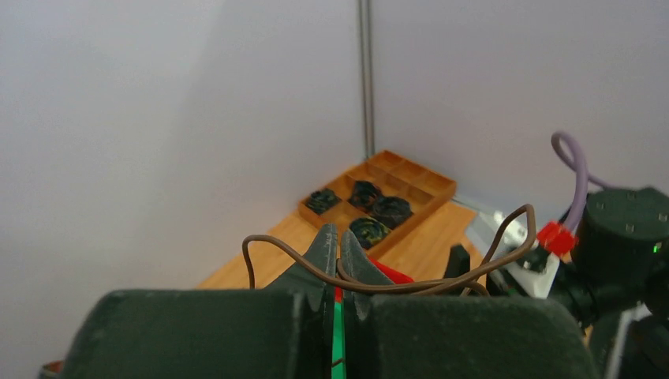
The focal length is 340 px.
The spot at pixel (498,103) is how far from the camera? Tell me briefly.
The camera is 778 mm from the spot at pixel (498,103).
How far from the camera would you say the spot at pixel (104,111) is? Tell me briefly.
Depth: 516 mm.
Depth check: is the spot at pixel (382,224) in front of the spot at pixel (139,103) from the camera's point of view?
no
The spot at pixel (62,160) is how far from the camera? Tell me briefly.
The depth is 498 mm.
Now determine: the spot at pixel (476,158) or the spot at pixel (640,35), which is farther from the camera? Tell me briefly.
The more distant is the spot at pixel (476,158).
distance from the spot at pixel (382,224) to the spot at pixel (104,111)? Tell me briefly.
577 mm or so.
